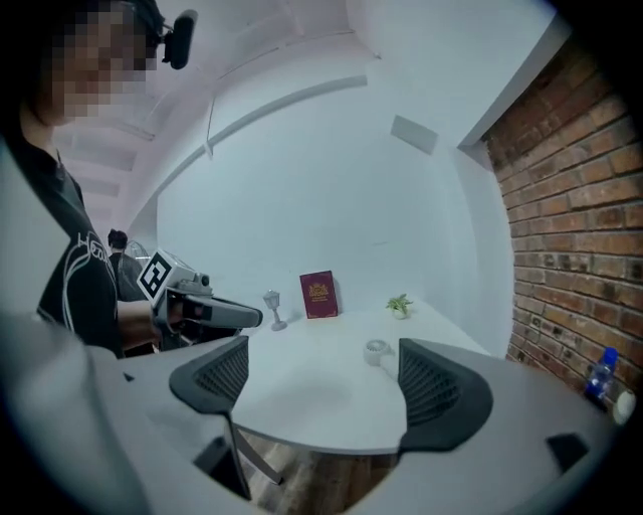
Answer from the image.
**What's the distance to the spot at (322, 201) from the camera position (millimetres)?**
approx. 725 mm

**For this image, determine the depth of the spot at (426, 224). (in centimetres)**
approx. 61.7 cm

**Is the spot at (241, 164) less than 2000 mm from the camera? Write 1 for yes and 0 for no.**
1

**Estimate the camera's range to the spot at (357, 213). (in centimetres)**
approx. 69.1 cm

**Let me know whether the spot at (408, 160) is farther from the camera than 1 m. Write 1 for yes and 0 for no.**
0

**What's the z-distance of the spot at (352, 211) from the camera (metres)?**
approx. 0.696 m

